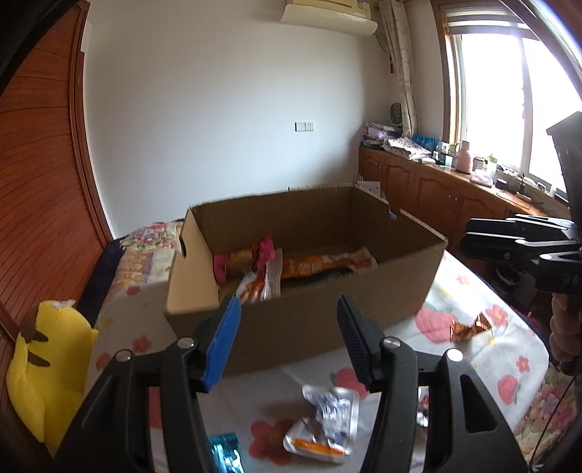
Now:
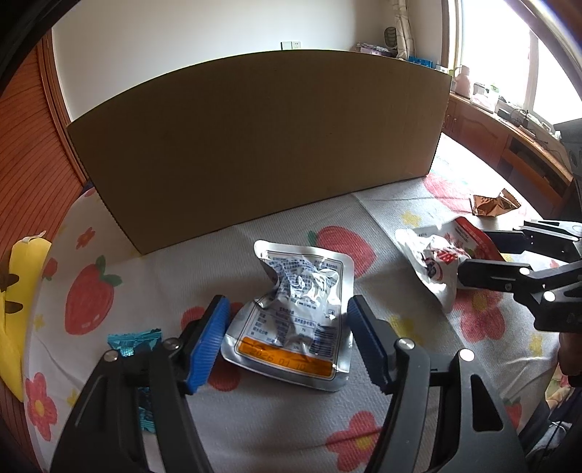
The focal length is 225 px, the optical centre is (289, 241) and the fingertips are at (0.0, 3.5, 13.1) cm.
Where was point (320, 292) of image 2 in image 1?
[339, 415]
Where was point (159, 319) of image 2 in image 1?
[232, 426]
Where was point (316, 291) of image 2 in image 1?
[337, 414]
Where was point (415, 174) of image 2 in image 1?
[409, 315]
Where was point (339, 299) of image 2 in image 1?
[348, 418]
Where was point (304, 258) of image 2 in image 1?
[330, 394]
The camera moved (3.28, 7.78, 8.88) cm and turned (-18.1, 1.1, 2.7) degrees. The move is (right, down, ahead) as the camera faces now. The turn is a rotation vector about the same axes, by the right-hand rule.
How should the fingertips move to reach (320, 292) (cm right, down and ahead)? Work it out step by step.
In image 1: (339, 415)
Lens distortion: too large to triangulate
Depth by eye ≈ 12.0 cm
Right of the camera = (x − centre x) × depth / focal length = (320 − 289) × 12.0 / 225 = 1.7 cm
Down from the camera = (y − centre y) × depth / focal length = (292 − 241) × 12.0 / 225 = 2.7 cm
From the fingertips = (right, down, depth) − fingertips = (1.7, 2.7, 12.0) − (0.0, 3.5, 13.1) = (1.7, -0.8, -1.1) cm
Between the fingers? yes
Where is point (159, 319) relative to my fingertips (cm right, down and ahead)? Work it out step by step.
In image 1: (232, 426)
Lens distortion: too large to triangulate
Depth by eye ≈ 12.2 cm
Right of the camera ≈ -8.4 cm
Down from the camera ≈ 5.1 cm
From the fingertips = (right, down, depth) − fingertips = (-8.4, 5.1, 12.2) − (0.0, 3.5, 13.1) = (-8.4, 1.6, -0.9) cm
Between the fingers? no
